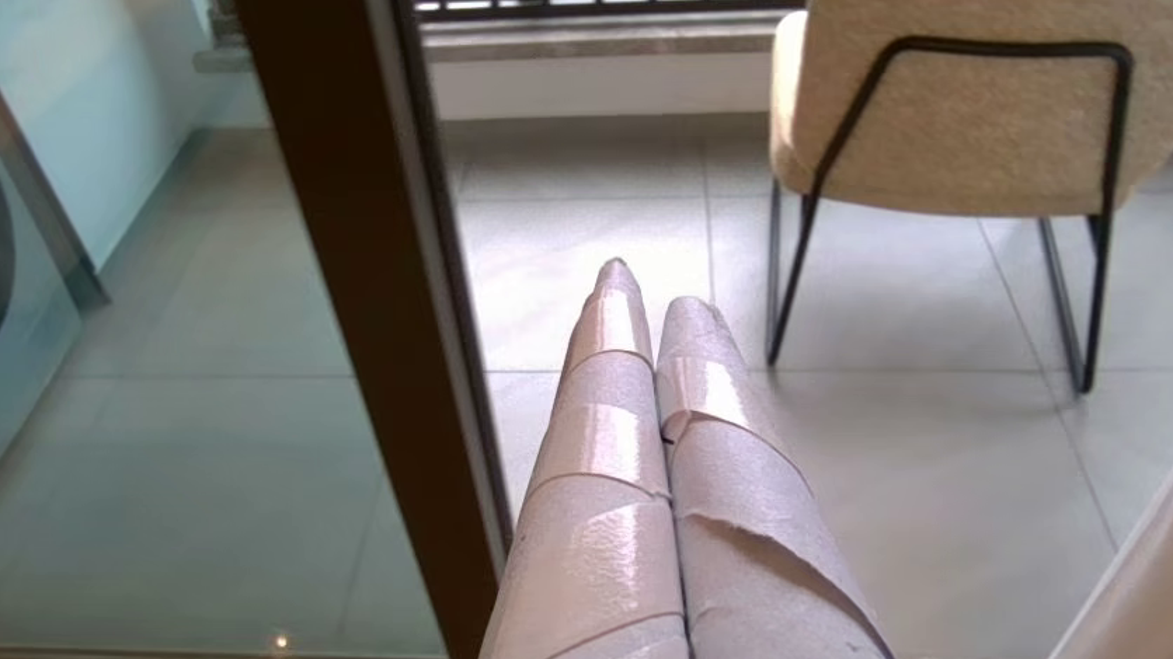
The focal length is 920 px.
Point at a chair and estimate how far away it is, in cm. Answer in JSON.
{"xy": [1009, 63], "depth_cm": 121.3}
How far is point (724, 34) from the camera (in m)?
2.135
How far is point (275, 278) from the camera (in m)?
0.682
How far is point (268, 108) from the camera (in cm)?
56.4
